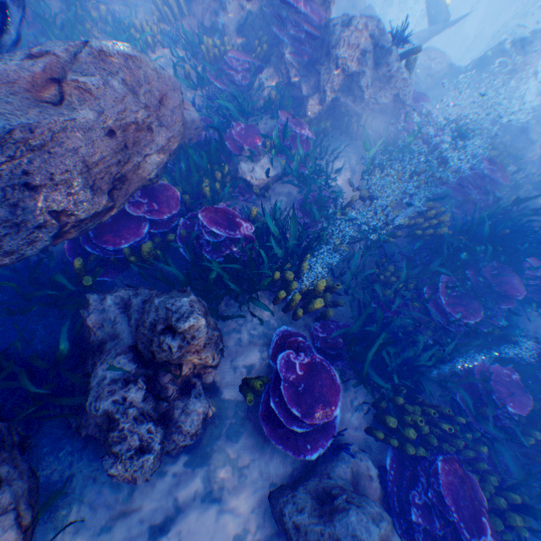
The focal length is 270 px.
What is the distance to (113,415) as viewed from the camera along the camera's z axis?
9.62 ft

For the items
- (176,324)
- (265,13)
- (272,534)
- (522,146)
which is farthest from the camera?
(522,146)

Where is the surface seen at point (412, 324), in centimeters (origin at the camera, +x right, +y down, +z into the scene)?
(290, 110, 554)

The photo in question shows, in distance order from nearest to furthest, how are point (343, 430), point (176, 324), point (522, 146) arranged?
point (176, 324), point (343, 430), point (522, 146)

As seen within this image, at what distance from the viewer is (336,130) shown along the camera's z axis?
7.93m

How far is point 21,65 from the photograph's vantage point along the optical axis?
11.1ft

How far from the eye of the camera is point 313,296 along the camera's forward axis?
522cm

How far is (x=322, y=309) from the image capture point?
5.49 metres

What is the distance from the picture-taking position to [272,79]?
746cm

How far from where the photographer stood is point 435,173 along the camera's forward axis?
6.22m

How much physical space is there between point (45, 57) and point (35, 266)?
292cm

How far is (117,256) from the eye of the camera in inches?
187

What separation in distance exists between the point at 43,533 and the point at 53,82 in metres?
5.36

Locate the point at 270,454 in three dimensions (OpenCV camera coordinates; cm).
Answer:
(-1, 283, 417)

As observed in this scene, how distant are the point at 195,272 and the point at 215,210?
124 cm

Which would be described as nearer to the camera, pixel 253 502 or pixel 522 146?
pixel 253 502

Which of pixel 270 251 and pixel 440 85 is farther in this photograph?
pixel 440 85

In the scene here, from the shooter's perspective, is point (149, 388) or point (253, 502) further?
point (253, 502)

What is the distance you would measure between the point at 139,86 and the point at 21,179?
2.13 m

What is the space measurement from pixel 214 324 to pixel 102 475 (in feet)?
7.35

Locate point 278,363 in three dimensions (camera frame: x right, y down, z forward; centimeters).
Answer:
(12, 141, 409)

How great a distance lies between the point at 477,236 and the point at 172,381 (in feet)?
26.0

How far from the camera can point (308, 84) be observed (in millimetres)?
7258
